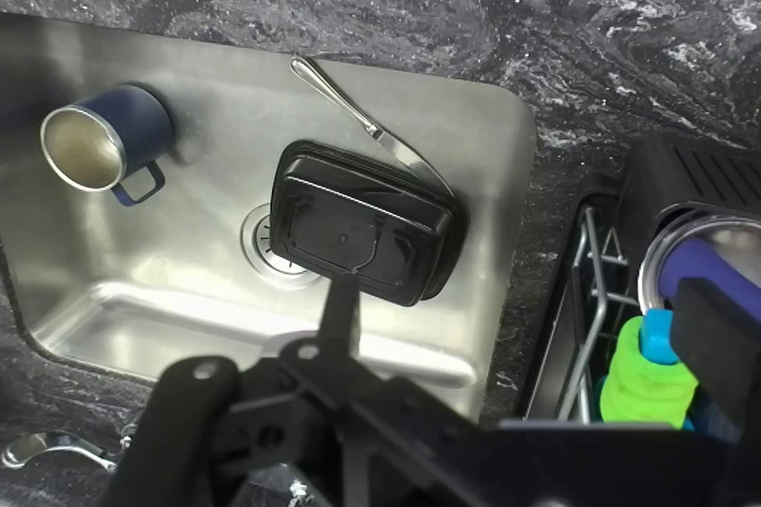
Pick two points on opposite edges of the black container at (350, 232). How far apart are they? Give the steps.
Real span ~ 21.9 cm
Edges: (273, 187), (456, 259)
Apparent span = sqrt((456 - 273)**2 + (259 - 187)**2) = 197 px
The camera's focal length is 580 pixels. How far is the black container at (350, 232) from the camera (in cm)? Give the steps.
Depth = focal length * real span / apparent span = 580 * 21.9 / 197 = 64.5 cm
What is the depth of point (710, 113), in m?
0.395
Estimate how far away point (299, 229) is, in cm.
65.7
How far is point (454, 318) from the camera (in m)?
0.703
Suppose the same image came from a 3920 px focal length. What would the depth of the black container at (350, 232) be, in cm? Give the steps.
Depth = focal length * real span / apparent span = 3920 * 21.9 / 197 = 435.8 cm
